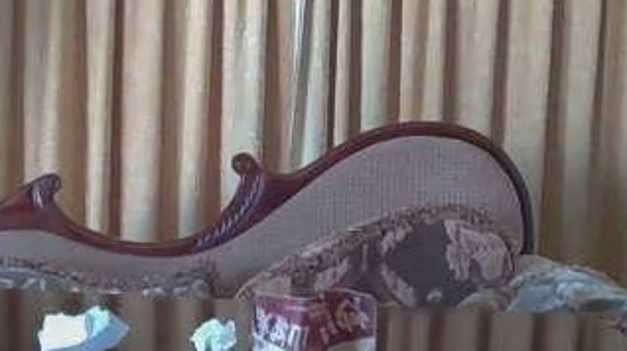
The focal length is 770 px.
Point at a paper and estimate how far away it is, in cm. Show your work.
Position in the image: (95, 330)
Edges: (38, 340), (126, 328)
Size in the image = sqrt((126 - 38)^2 + (340 - 328)^2) = 89 px
Actual size ≈ 8.3 cm
Depth = focal length * actual size / size in the image = 770 * 8.3 / 89 = 71.8 cm
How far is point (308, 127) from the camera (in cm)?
268.4
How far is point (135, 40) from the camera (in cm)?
269.5
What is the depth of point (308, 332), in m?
0.711
